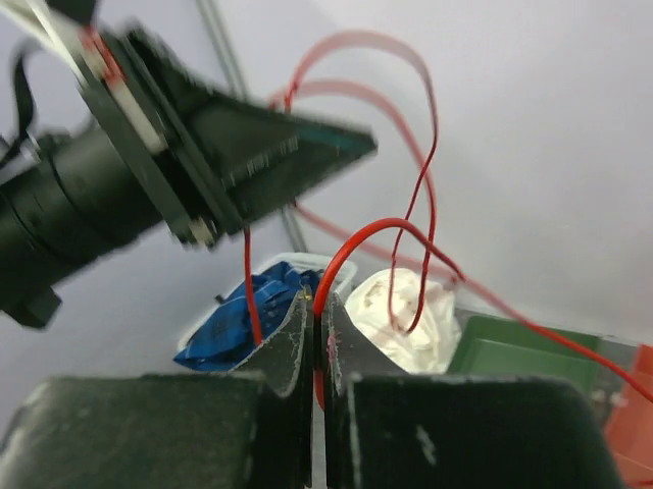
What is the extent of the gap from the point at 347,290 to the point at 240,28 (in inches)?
22.26

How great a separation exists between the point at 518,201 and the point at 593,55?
0.740ft

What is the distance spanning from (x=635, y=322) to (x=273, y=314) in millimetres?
593

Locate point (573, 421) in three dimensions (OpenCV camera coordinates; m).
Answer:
(0.020, 0.014, 0.031)

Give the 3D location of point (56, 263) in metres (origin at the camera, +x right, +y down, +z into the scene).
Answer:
(-0.125, 0.008, 0.184)

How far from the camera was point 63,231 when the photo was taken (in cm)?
17.7

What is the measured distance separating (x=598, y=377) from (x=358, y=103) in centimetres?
58.3

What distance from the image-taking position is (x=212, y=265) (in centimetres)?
87.9

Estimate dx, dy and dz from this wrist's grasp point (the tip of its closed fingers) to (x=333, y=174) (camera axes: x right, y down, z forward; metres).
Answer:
(0.006, -0.057, 0.054)

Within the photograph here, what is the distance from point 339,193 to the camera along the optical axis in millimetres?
868

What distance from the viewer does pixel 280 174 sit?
19.5 cm

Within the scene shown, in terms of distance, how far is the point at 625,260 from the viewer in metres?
0.587

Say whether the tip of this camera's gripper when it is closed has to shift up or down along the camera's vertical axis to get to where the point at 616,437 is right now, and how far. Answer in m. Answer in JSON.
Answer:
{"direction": "down", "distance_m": 0.231}

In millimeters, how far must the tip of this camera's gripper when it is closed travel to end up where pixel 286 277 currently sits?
671

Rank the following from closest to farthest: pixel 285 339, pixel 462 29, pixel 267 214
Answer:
pixel 285 339
pixel 267 214
pixel 462 29

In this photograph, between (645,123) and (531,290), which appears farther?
(531,290)

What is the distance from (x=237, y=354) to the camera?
2.215ft

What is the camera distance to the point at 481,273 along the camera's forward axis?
764 mm

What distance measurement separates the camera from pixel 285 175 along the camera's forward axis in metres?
0.196

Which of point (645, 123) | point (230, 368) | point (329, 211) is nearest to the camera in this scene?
point (645, 123)

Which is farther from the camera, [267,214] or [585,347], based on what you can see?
[585,347]

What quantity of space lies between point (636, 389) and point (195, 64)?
35.93 inches

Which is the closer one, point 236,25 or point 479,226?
point 479,226

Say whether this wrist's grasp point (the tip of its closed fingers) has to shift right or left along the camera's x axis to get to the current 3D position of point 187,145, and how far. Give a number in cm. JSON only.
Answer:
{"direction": "left", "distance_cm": 5.7}

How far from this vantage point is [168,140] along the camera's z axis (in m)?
0.165

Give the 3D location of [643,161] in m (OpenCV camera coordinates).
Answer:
(0.409, -0.108, 0.506)

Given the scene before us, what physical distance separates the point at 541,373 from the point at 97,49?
2.315 ft
